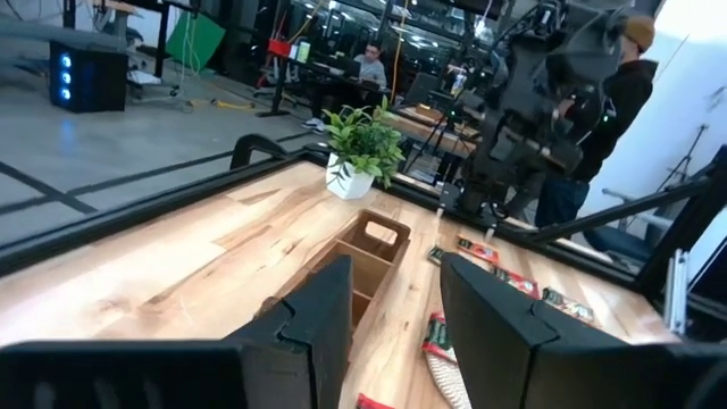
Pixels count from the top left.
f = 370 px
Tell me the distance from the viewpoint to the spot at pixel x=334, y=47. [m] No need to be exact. 3.73
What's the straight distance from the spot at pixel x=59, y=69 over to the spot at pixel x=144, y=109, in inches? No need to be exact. 29
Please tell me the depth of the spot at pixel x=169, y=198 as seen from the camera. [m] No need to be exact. 0.44
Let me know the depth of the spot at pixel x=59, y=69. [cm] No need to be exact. 280
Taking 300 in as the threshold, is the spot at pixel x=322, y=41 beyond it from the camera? no
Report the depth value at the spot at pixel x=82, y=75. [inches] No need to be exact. 111
